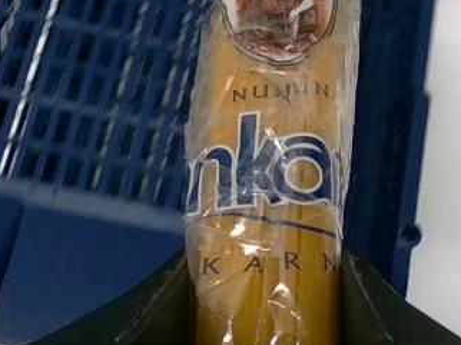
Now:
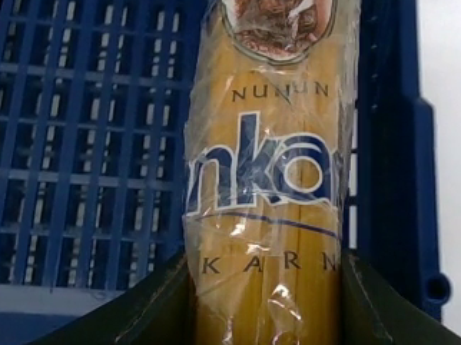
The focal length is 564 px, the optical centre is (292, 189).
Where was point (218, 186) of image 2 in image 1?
moved
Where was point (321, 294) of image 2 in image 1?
moved
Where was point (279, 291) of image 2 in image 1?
moved
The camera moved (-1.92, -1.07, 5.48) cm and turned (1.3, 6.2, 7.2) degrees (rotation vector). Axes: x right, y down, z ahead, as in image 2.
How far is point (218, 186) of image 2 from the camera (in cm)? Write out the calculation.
Match in image 1: it moved, so can't triangulate
Depth by eye ≈ 12.8 cm
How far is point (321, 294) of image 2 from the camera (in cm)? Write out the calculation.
Match in image 1: it moved, so can't triangulate
Depth by eye ≈ 12.1 cm
